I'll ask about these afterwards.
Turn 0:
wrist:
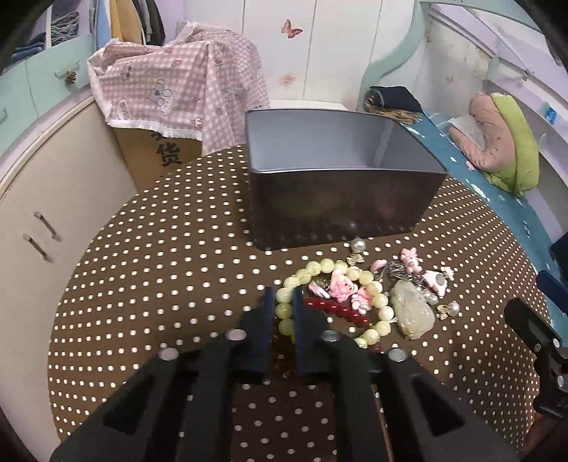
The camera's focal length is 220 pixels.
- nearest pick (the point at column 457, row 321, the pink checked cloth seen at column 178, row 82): The point at column 457, row 321
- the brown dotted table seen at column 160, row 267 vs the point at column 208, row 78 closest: The brown dotted table seen at column 160, row 267
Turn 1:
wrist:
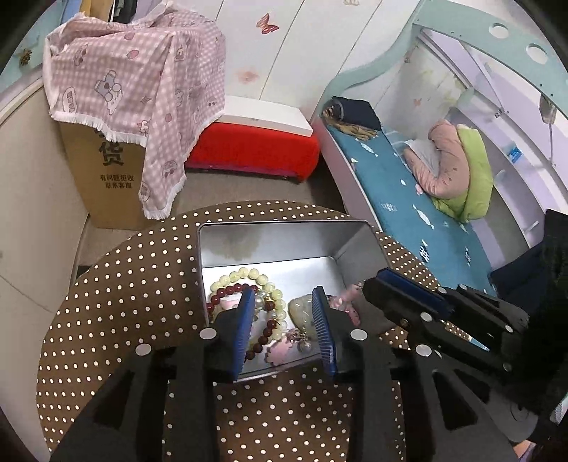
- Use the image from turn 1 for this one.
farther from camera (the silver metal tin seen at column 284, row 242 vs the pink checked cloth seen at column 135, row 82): The pink checked cloth
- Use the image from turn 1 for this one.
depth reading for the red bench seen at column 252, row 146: 43 inches
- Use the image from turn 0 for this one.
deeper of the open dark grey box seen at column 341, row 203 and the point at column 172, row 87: The point at column 172, row 87
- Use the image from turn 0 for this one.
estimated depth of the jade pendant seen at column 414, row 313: 5 inches
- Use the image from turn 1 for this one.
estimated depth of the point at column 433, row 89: 45 inches
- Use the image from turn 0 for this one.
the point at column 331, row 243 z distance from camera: 7 inches
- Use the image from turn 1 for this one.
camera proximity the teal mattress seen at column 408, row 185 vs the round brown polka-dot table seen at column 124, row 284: The round brown polka-dot table
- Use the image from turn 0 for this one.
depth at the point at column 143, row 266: 6 inches
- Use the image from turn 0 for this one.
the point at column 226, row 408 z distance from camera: 2 inches
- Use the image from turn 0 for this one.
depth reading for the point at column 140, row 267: 6 inches
